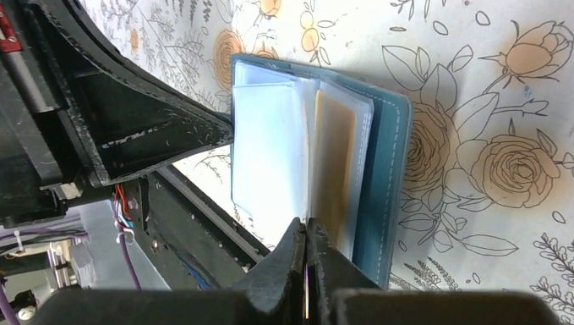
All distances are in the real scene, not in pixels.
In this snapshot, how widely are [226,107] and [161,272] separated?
0.255 m

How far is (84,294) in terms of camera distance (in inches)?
1.36

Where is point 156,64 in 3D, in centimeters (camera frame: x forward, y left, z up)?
(34.3, 11.7, 8.8)

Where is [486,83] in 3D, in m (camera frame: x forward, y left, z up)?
(0.126, -0.071, 0.028)

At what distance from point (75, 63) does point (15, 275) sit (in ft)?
4.464

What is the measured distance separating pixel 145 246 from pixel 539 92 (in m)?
0.447

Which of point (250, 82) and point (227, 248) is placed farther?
point (227, 248)

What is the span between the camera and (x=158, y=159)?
0.231 m

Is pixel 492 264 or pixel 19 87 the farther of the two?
pixel 19 87

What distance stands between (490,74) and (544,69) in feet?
0.055

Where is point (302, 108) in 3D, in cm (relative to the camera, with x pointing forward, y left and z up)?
(19.2, -0.8, 2.8)

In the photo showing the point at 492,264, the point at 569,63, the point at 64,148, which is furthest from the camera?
the point at 64,148

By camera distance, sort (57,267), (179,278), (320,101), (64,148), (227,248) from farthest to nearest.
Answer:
(57,267) → (179,278) → (227,248) → (64,148) → (320,101)

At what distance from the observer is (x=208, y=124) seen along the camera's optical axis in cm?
23.4

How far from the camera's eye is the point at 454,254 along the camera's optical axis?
14.5 cm

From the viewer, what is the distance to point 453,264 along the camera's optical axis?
0.146m

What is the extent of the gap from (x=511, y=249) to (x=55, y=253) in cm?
134.9

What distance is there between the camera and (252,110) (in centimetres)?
22.3

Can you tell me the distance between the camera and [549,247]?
0.385 ft

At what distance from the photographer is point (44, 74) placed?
17.9 centimetres

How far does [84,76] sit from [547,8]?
0.207 meters

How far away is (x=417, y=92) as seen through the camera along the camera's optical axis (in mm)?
147

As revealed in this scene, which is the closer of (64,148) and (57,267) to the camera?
(64,148)
